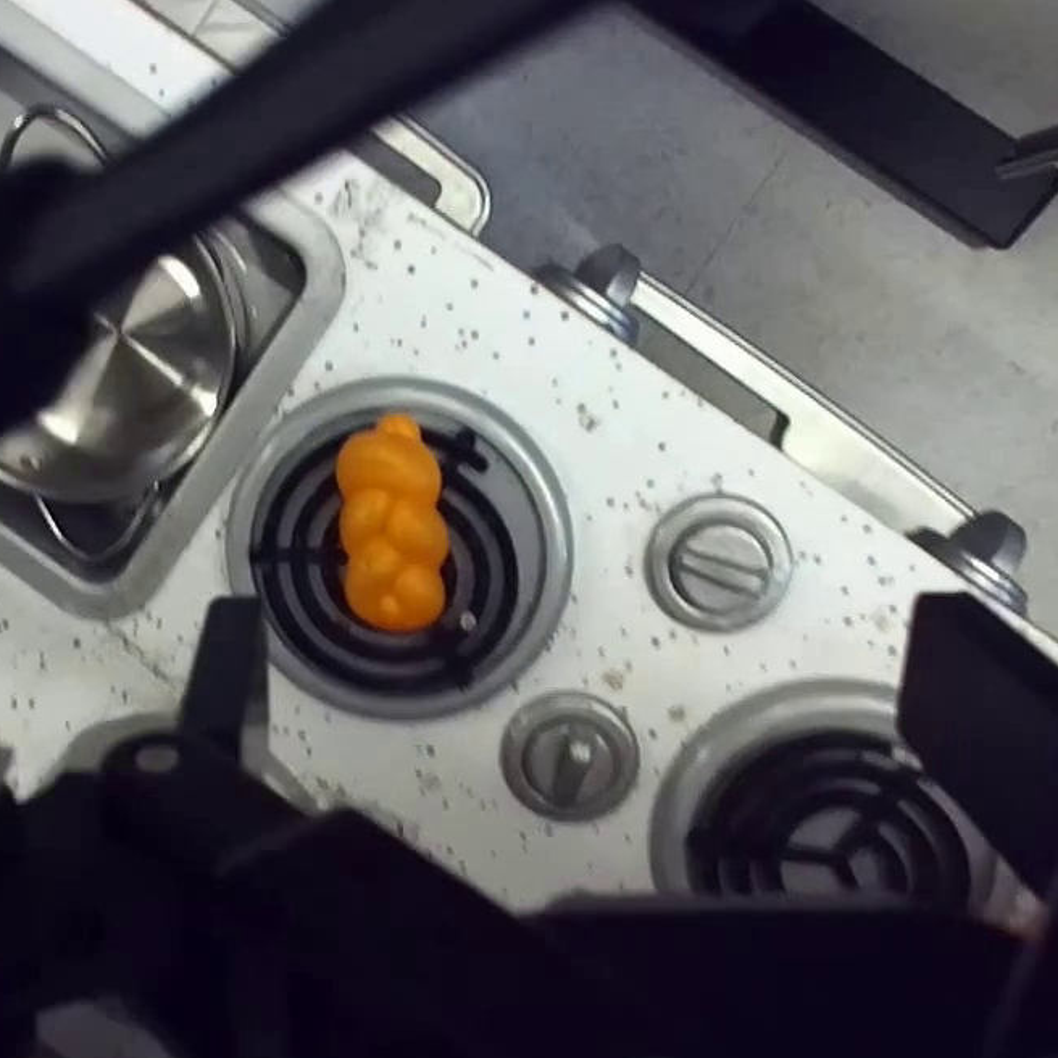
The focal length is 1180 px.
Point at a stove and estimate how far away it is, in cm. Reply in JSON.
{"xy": [386, 676], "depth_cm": 46.4}
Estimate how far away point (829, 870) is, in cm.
46.4
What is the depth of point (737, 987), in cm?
8.6
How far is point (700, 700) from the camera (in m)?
0.461
